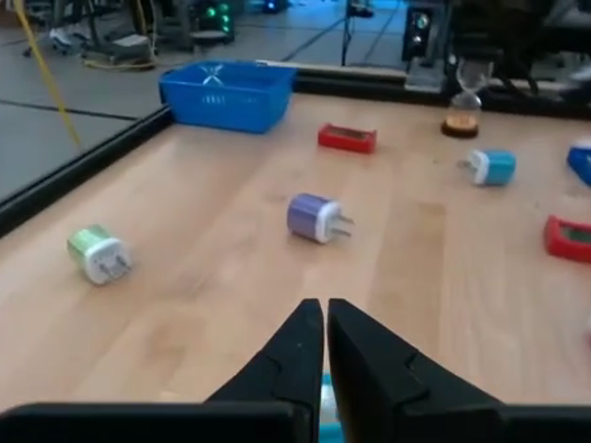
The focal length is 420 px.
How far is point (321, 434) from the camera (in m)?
0.203
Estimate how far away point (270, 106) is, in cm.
51.4
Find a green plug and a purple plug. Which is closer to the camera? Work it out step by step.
Green plug: pixel (95, 254), depth: about 28.7 cm
Purple plug: pixel (312, 218), depth: about 32.7 cm
Compare the depths: 28.7 < 32.7
Answer: green plug
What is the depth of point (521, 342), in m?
0.256
